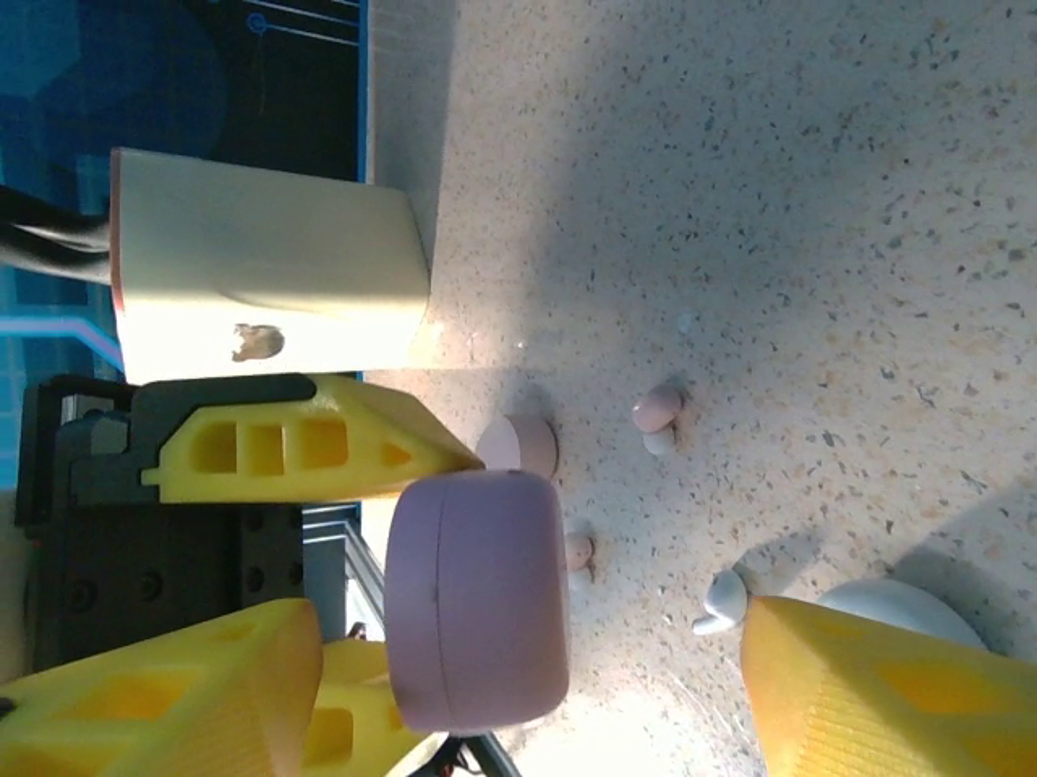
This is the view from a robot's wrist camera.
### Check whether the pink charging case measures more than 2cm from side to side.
Yes

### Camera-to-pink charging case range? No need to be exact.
About 10cm

